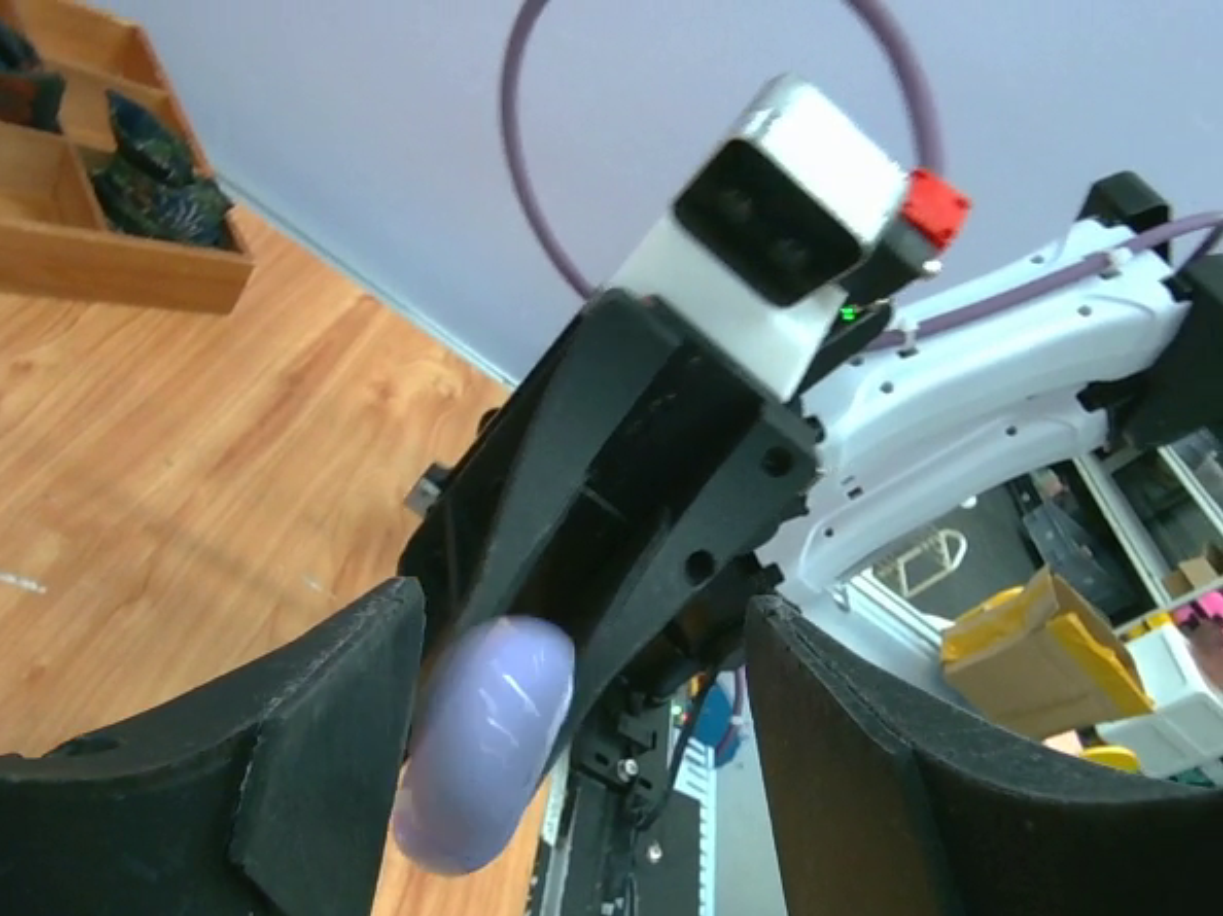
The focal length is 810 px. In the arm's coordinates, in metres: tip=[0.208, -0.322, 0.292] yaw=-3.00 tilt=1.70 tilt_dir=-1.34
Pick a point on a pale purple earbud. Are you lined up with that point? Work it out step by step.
Pale purple earbud: at (493, 715)
Spot straight below the gripper: (530, 646)
Error right in the image ≈ -0.005 m
Error up in the image ≈ -0.016 m
Image right, in the arm's axes = (cos(yaw), sin(yaw)) = (cos(-3.00), sin(-3.00)) = (-0.990, -0.141)
Image up, in the arm's axes = (-sin(yaw), cos(yaw)) = (0.141, -0.990)
Move = error right × image right + error up × image up = -0.005 × (-0.990, -0.141) + (-0.016) × (0.141, -0.990) = (0.003, 0.017) m
New position = tip + move = (0.208, -0.322) + (0.003, 0.017) = (0.211, -0.305) m
Distance to move = √(0.003² + 0.017²) = 0.017 m
Lined up (within 0.02 m)? 0.017 < 0.02, so yes
